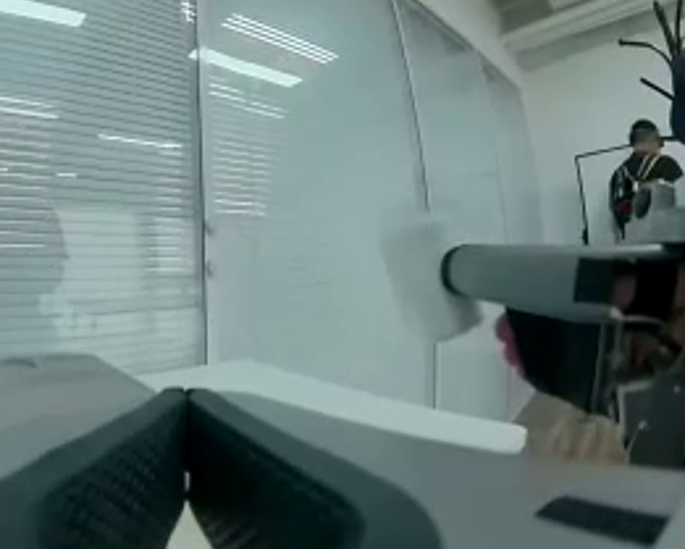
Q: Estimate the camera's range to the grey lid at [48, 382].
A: Approximately 37.6 cm.
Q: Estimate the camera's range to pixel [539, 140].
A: Approximately 338.0 cm.
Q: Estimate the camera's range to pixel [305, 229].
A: Approximately 111.1 cm.
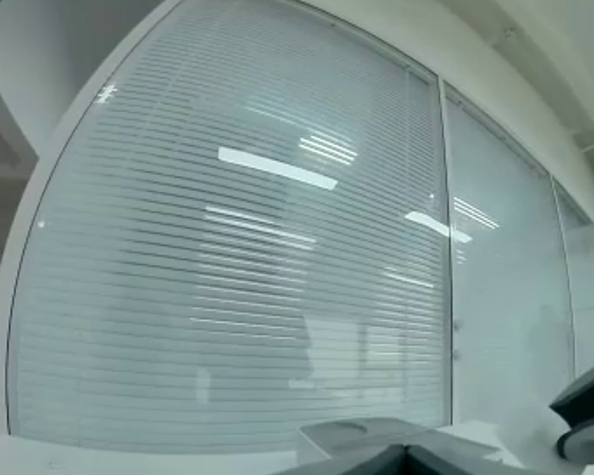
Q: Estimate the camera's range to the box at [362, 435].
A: Approximately 29.5 cm.
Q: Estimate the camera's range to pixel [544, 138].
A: Approximately 149.7 cm.
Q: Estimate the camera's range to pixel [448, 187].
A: Approximately 86.4 cm.
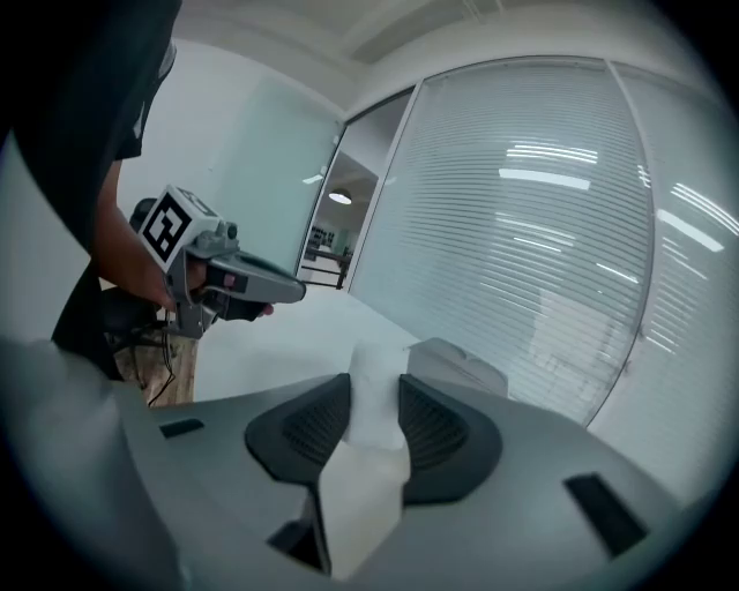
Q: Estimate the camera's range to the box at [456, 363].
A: Approximately 29.6 cm.
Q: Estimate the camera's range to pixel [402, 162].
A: Approximately 76.1 cm.
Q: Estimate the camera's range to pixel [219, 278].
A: Approximately 13.8 cm.
